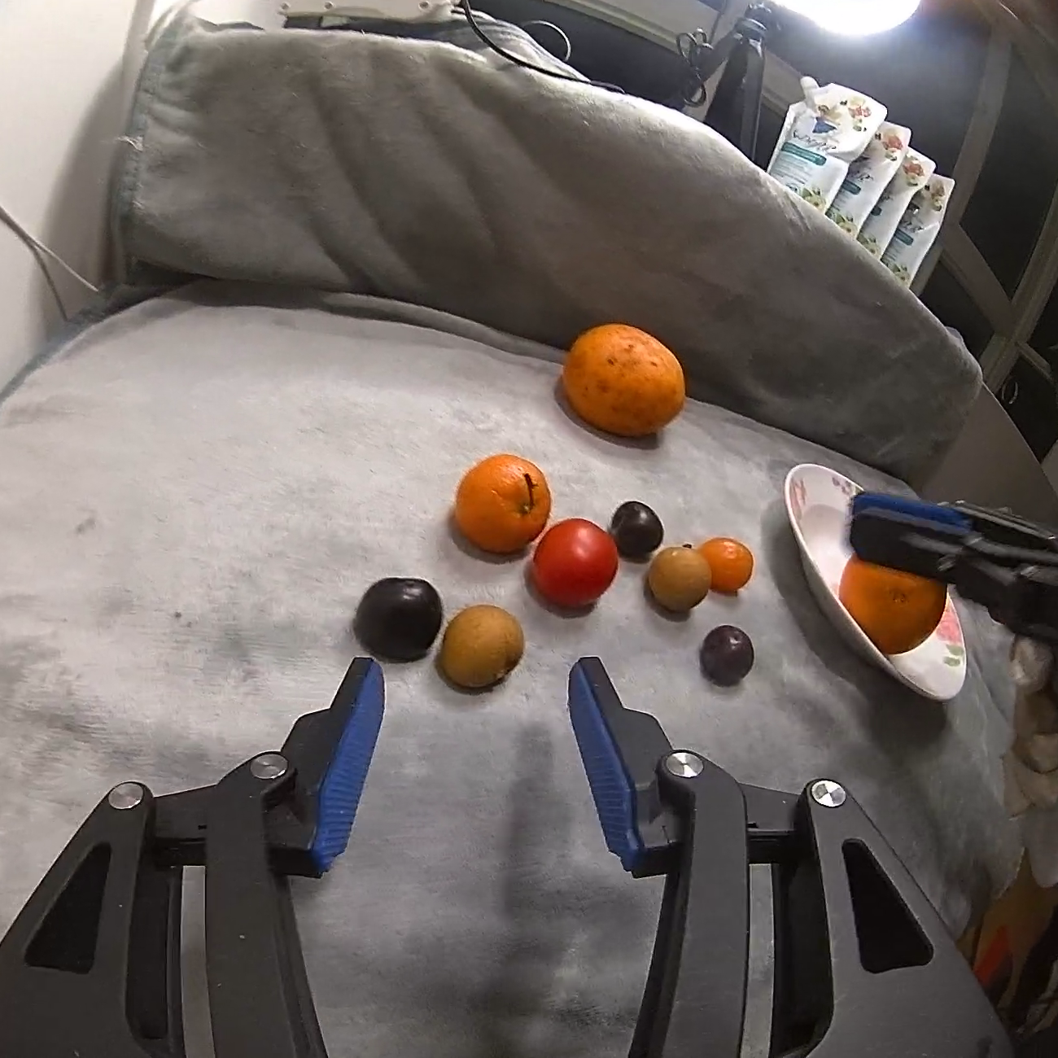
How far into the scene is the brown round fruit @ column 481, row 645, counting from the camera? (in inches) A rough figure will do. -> 6 in
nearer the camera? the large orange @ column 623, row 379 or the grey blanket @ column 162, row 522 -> The grey blanket
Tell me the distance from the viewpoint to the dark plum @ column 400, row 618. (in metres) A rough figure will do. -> 0.14 m
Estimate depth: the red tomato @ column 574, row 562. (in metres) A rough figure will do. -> 0.17 m
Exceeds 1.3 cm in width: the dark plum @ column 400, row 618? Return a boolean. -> True
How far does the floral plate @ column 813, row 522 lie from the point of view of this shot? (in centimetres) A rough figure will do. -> 26 cm
